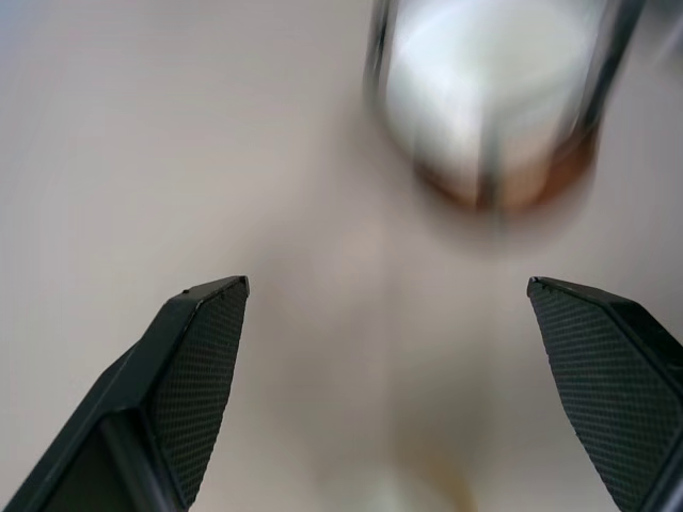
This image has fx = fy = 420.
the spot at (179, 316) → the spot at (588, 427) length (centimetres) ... 8
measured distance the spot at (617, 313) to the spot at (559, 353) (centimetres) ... 2
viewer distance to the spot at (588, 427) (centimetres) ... 8
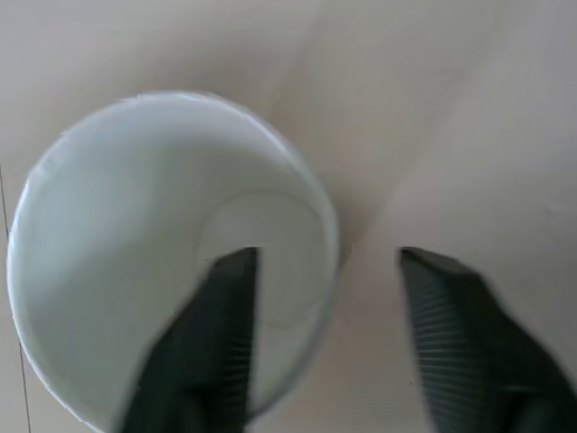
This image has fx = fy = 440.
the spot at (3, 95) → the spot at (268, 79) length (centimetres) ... 15
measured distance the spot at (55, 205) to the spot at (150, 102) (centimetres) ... 4
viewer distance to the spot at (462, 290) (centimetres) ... 8
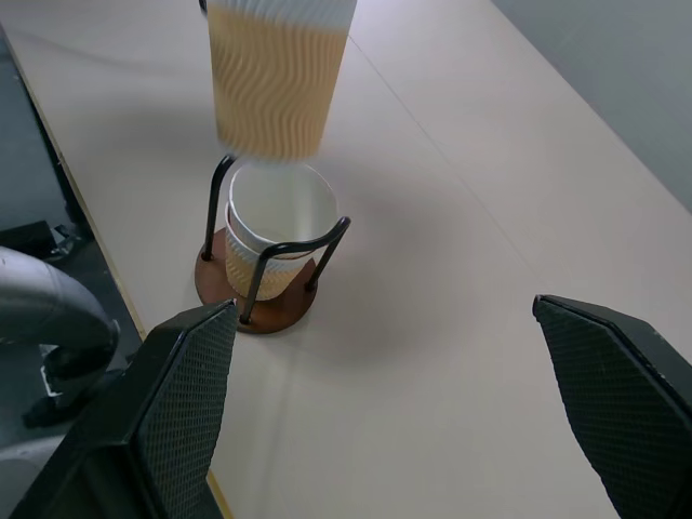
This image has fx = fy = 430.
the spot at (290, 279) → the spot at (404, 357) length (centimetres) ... 14
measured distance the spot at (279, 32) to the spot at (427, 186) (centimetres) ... 35
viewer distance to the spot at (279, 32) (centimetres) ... 18
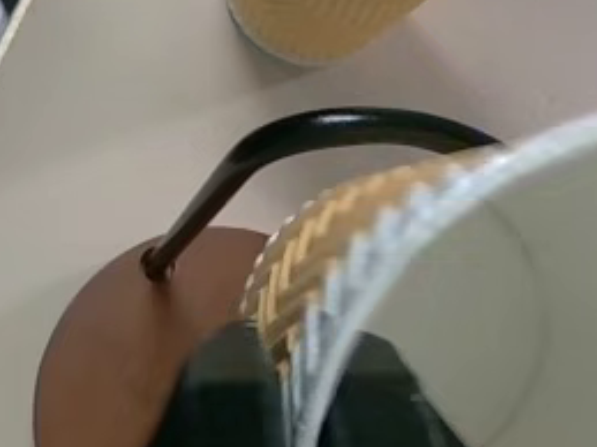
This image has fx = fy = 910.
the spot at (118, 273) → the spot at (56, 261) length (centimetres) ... 2
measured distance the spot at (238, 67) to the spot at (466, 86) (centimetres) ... 8
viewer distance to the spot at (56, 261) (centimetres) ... 26
